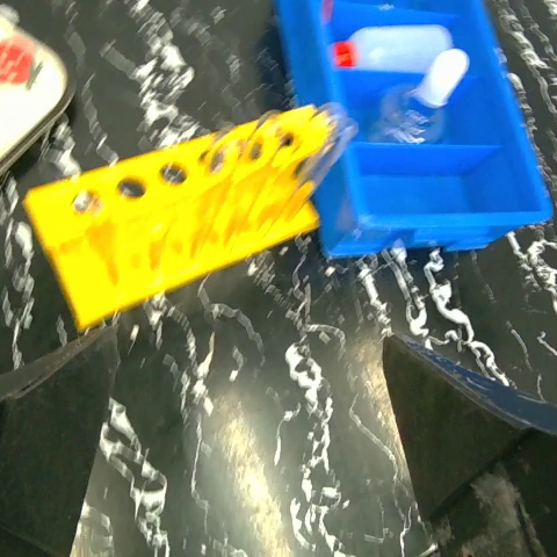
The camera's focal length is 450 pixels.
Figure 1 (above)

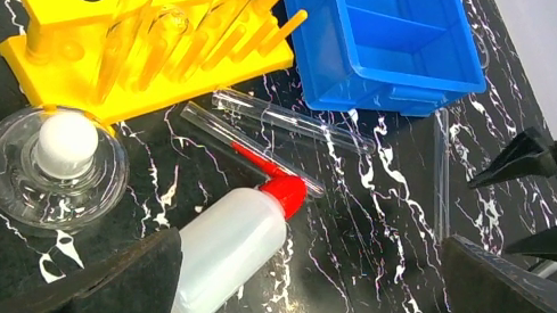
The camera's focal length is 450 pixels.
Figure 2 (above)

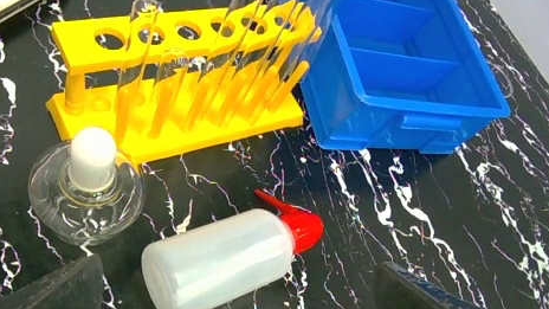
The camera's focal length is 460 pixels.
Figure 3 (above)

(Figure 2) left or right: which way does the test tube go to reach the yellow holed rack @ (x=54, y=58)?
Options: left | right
left
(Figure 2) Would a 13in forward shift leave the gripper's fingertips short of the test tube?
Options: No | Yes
No
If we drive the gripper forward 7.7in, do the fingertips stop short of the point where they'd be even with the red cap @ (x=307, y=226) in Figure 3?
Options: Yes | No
No
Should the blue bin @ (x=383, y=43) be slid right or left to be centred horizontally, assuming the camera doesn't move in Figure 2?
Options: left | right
left
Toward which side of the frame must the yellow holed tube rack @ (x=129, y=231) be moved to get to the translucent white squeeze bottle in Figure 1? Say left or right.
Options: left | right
right
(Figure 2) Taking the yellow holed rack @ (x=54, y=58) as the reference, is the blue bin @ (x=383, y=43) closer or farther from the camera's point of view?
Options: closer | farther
farther
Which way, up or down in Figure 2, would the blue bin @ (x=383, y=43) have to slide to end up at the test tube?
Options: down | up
down
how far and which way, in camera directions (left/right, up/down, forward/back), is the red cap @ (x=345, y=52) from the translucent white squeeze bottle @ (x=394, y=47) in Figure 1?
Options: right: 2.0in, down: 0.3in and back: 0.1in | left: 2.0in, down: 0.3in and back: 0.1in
left: 2.0in, down: 0.3in and back: 0.1in
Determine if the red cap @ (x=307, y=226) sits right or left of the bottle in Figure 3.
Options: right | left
right
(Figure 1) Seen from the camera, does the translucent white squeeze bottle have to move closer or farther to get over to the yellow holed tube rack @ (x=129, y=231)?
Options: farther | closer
closer
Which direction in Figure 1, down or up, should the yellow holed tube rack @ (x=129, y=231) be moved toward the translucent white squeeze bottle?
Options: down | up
up
